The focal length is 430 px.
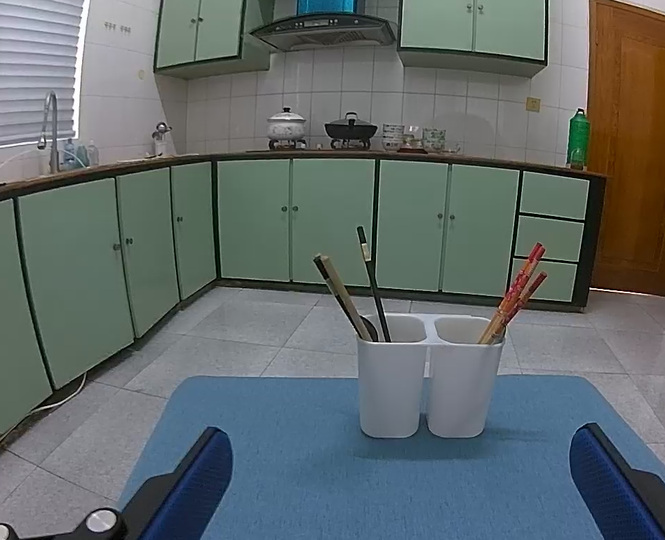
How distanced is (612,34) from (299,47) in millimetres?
2009

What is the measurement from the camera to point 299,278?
7.944 ft

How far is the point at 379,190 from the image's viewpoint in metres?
2.17

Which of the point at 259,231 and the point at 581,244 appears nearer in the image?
the point at 581,244

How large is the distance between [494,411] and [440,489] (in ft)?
0.51

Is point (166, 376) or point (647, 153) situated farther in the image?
point (647, 153)

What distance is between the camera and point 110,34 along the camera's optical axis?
76.66 inches

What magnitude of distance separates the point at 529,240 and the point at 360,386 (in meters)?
1.90

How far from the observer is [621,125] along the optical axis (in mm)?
2182

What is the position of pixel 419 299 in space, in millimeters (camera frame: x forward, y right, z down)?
(2275, 463, 155)

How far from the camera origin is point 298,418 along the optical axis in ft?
1.56

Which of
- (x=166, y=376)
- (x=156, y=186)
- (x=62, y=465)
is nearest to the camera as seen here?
(x=62, y=465)

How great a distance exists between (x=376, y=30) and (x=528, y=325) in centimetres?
177.7

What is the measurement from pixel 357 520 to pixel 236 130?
111.61 inches

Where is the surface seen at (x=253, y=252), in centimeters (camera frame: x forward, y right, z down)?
(244.5, -45.3, -10.5)

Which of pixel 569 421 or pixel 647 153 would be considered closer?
pixel 569 421

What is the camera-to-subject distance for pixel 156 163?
1.82 meters

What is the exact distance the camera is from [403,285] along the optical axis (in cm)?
228.5

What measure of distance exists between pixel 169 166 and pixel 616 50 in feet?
8.86

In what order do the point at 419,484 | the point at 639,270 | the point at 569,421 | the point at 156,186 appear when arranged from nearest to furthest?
the point at 419,484
the point at 569,421
the point at 156,186
the point at 639,270

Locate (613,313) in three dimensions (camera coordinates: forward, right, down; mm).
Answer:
(2082, 1596, 230)

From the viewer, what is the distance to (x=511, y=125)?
2381 mm

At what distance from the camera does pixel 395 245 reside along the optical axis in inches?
87.91
